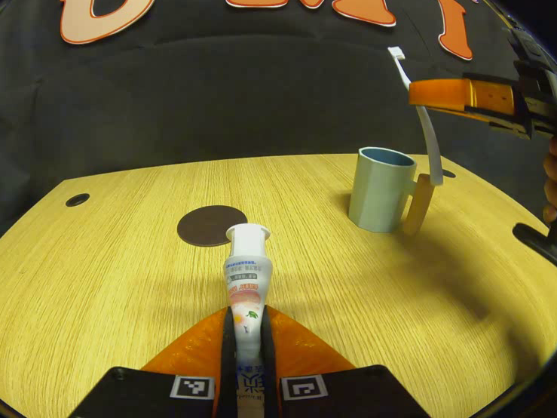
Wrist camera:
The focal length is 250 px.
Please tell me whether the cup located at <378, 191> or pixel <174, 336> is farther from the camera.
the cup located at <378, 191>
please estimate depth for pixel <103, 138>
417 millimeters
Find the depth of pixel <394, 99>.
501 millimeters
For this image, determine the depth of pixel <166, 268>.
241 millimeters
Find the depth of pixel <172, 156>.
492 millimeters
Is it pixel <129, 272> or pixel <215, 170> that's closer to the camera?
pixel <129, 272>
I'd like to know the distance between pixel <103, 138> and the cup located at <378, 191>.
554 millimeters
